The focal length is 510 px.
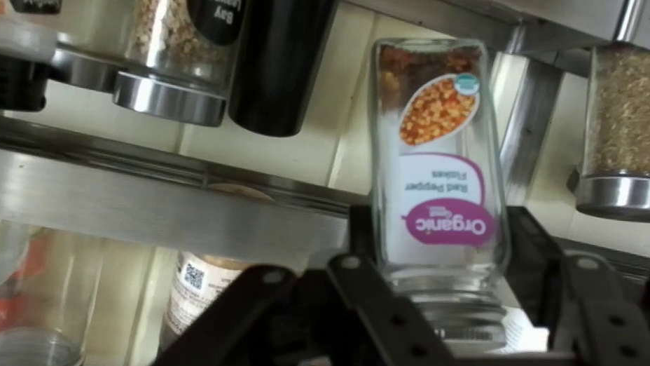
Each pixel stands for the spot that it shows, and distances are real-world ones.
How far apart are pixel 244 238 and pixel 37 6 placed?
0.110 meters

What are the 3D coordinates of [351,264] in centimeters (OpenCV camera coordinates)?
(0.7, 2.0, 12.4)

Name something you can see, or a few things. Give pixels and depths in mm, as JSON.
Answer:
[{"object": "white label", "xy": [430, 173], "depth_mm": 155}]

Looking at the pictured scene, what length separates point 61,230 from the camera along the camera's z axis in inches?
7.34

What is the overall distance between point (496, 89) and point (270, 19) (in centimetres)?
14.8

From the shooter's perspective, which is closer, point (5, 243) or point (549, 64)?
point (5, 243)

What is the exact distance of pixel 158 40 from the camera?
0.198 metres

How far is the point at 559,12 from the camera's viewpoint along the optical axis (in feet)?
0.685

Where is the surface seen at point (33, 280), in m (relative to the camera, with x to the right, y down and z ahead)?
(-0.111, 0.037, 0.200)

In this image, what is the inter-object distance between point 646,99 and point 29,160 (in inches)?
9.89

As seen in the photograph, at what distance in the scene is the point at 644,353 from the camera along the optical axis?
0.086 m

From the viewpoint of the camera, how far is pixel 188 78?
0.204 m

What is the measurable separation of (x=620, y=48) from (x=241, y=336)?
22.0 centimetres

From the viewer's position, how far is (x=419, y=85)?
161 mm

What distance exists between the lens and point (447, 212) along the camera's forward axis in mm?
152

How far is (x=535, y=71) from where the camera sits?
0.300 metres

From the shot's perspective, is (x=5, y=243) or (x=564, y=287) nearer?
(x=564, y=287)

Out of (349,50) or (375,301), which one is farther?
(349,50)
